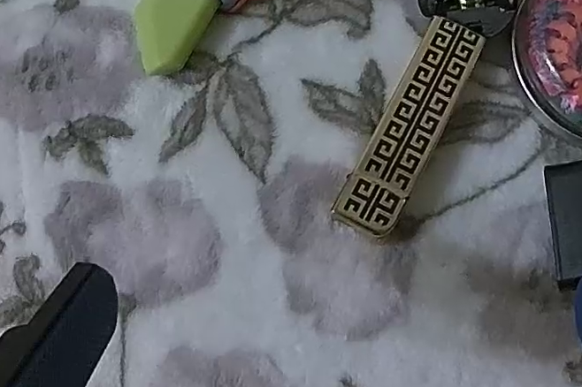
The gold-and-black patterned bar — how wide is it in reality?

2.0 cm.

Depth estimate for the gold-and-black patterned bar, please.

17.3 cm.

